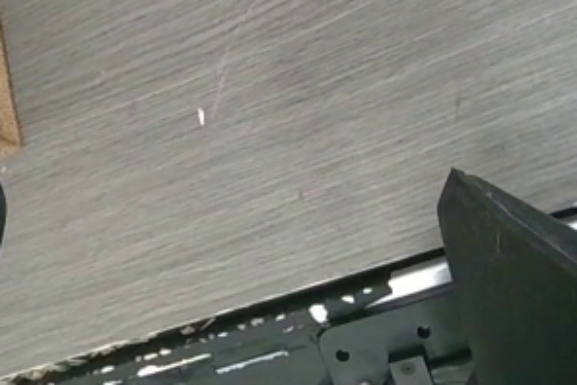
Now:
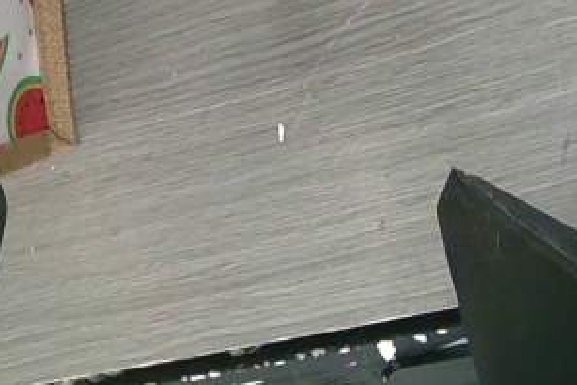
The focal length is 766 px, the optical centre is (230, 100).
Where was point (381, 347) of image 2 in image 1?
[314, 310]
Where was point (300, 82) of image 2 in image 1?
[214, 68]
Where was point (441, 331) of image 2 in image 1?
[367, 290]
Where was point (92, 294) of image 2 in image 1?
[49, 285]
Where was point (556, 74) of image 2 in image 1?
[440, 38]
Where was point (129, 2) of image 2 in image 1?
[57, 11]
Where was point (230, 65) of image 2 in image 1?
[151, 59]
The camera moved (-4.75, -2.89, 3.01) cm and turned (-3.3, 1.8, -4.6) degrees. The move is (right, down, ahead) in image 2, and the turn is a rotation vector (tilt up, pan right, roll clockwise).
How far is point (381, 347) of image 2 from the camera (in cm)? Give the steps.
Match in image 1: (314, 310)
Lens distortion: small
Corrected for the turn = (314, 310) rotated by (3.3, -1.8, 4.6) degrees = (274, 268)
Parallax in x = 274 - 381 = -107 px
Pixels from centre = 274 - 230 = 44 px
Depth = (focal length * move right - pixels from centre * move ahead) / parallax = (766 * (-4.75) - 44 * 3.01) / (-107) = (-3638.5 - 132.44) / (-107) = -3770.94 / (-107) = 35.2 cm
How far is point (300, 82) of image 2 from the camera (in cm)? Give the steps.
Match in image 1: (214, 68)
Lens distortion: small
Corrected for the turn = (214, 68) rotated by (3.3, -1.8, 4.6) degrees = (194, 21)
Parallax in x = 194 - 300 = -106 px
Pixels from centre = 194 - 230 = -36 px
Depth = (focal length * move right - pixels from centre * move ahead) / parallax = (766 * (-4.75) - (-36) * 3.01) / (-106) = (-3638.5 - (-108.36)) / (-106) = -3530.14 / (-106) = 33.3 cm
